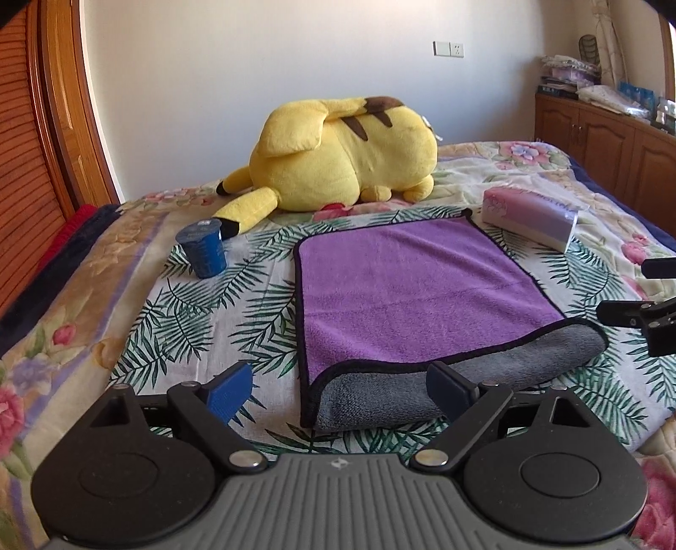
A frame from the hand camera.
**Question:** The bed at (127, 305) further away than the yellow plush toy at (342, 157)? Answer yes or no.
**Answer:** No.

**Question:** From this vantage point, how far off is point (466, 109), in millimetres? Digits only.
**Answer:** 1398

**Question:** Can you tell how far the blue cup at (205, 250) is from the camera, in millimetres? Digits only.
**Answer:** 387

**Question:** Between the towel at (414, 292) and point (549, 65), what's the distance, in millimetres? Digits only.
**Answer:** 1841

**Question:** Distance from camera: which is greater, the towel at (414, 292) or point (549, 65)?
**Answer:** point (549, 65)

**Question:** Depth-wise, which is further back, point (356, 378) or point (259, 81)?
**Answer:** point (259, 81)

